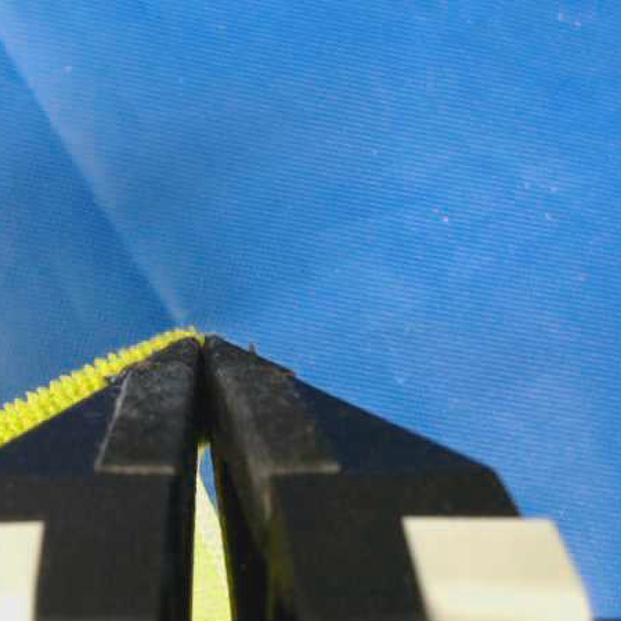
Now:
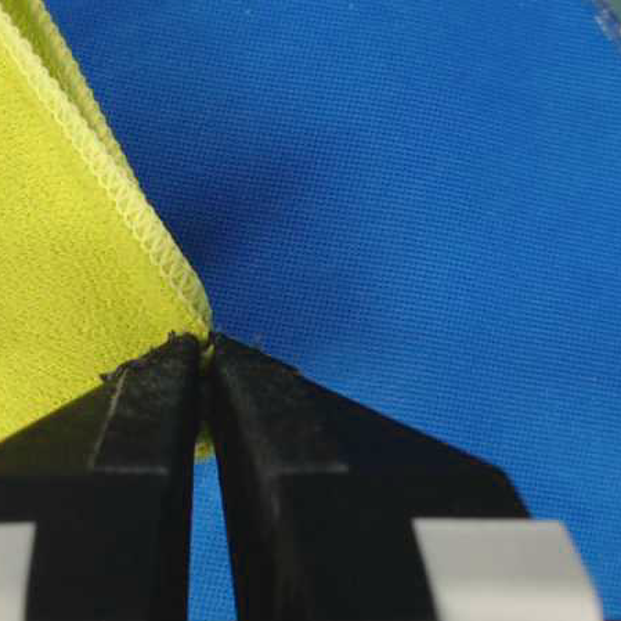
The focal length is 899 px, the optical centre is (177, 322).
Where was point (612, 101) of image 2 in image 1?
out of view
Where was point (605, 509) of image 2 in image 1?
out of view
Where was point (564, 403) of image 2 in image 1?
out of view
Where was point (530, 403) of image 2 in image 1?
out of view
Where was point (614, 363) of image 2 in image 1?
out of view
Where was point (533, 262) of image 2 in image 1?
out of view
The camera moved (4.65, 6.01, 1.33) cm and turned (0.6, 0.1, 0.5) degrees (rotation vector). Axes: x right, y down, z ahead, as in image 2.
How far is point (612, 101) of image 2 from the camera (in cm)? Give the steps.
In image 1: out of view, so can't triangulate
Estimated depth ~ 24.4 cm
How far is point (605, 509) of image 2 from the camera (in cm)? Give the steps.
In image 1: out of view, so can't triangulate
Estimated depth ~ 23.2 cm
